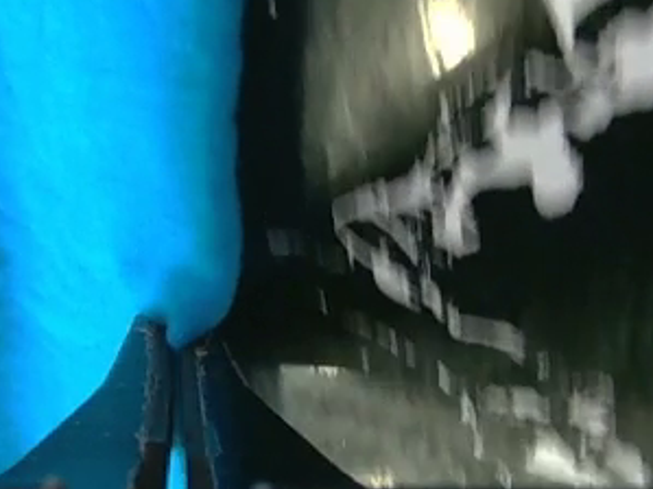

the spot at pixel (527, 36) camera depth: 97 millimetres.
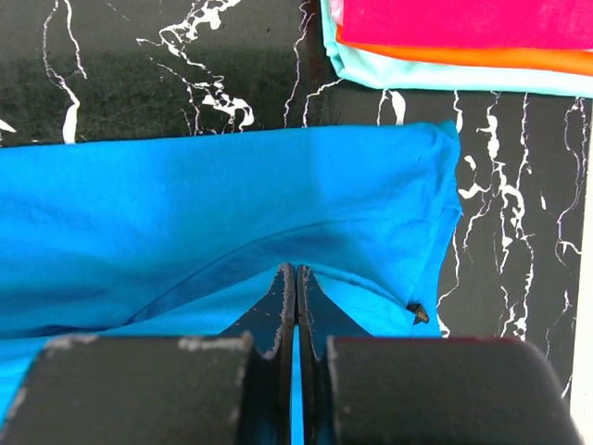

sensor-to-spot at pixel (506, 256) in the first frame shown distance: 112 millimetres.
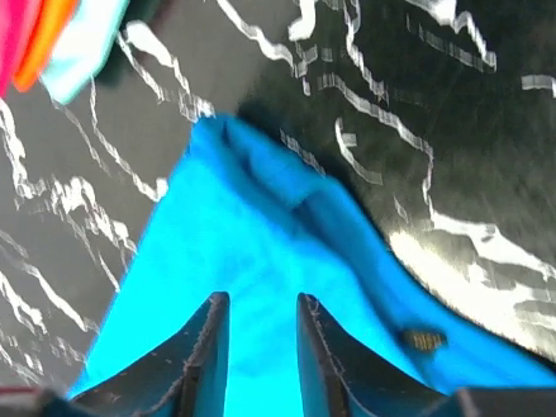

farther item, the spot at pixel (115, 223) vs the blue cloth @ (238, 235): The spot at pixel (115, 223).
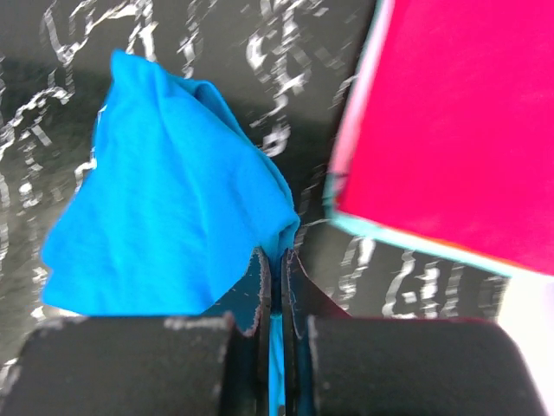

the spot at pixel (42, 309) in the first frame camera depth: 157 millimetres.
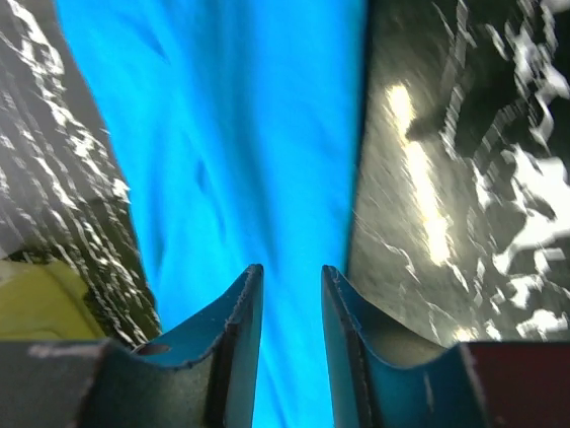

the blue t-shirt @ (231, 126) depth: 209 millimetres.
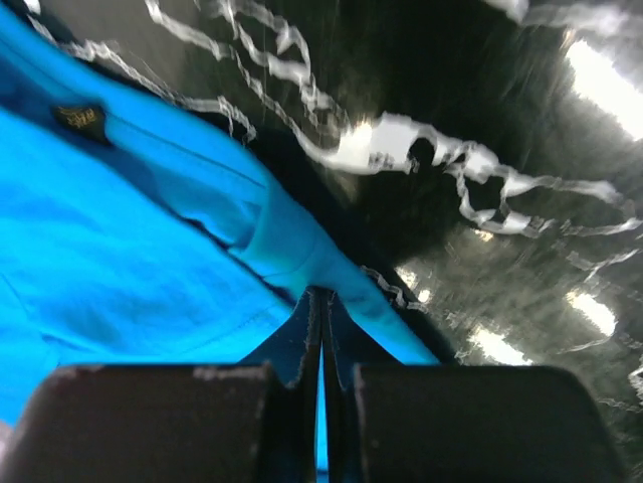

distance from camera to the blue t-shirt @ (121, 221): 148 millimetres.
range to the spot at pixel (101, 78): 118 millimetres.
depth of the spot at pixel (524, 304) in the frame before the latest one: 178 millimetres.
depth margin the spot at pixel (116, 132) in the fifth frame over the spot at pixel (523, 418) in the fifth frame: 264 millimetres.
